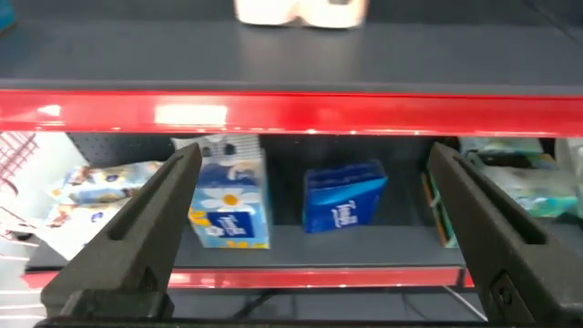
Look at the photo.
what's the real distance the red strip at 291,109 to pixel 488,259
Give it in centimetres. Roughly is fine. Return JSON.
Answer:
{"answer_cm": 22}
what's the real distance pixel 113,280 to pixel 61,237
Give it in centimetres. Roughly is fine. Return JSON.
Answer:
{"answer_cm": 63}
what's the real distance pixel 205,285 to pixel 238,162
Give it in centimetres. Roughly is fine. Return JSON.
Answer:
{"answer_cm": 28}
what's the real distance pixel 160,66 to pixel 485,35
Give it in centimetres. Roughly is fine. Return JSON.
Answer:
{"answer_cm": 37}
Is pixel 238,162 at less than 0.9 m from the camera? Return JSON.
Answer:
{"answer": true}
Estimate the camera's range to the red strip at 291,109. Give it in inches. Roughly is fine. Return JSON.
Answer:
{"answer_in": 11}
